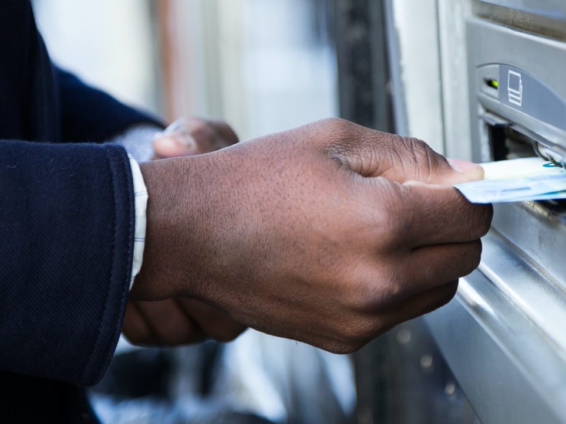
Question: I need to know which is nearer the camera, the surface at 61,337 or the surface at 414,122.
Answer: Going with the surface at 61,337.

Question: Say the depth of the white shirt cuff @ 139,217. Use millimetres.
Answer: About 587 mm.

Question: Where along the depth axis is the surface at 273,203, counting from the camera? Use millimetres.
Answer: The depth is 591 mm.

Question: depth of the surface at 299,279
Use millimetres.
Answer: About 598 mm.

